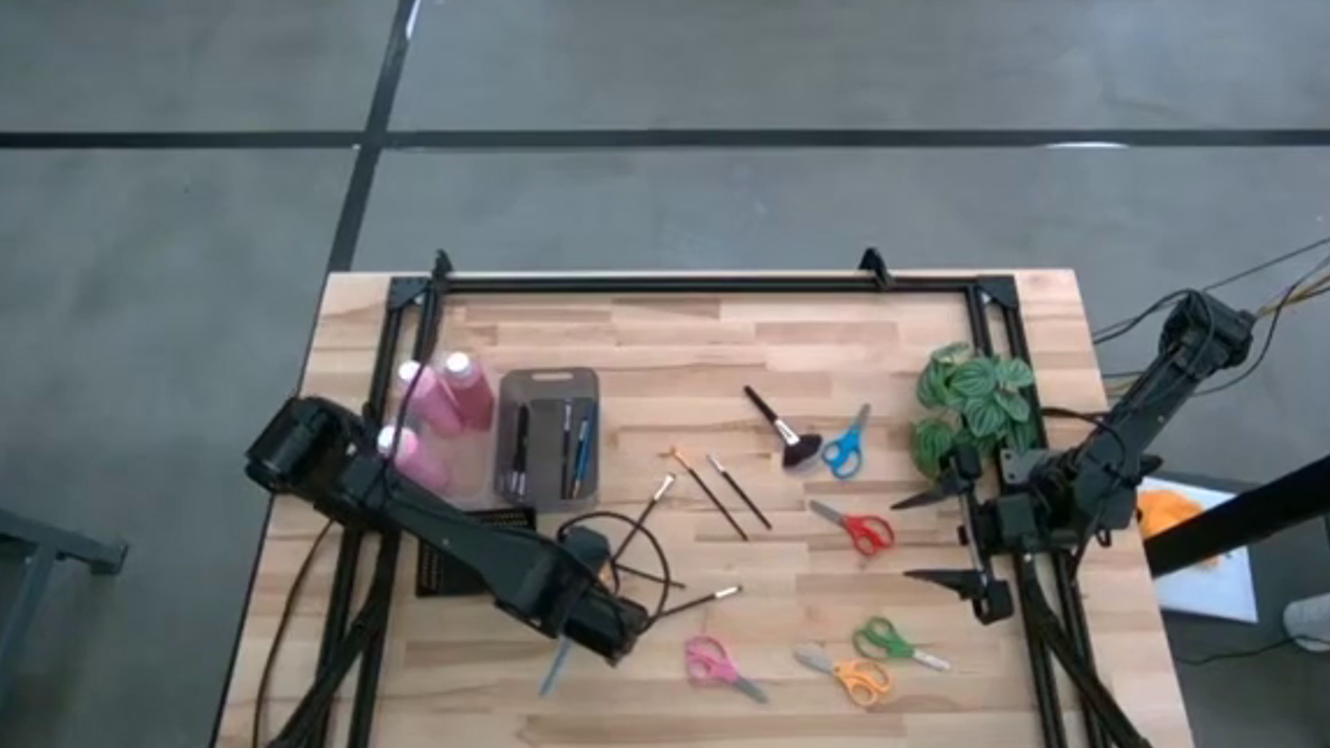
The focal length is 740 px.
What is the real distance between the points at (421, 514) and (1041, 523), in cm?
62.2
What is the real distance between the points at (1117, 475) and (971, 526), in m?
0.151
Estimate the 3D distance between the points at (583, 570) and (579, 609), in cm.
3.9
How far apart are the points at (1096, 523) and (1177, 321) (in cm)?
30.2
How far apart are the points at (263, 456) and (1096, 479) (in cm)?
77.9
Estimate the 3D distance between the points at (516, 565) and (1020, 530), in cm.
48.9
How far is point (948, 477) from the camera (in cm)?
79.8
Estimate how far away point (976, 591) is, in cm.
76.2
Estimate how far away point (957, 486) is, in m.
0.789
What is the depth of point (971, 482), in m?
0.798
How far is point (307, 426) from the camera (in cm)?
66.9
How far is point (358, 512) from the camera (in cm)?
88.7
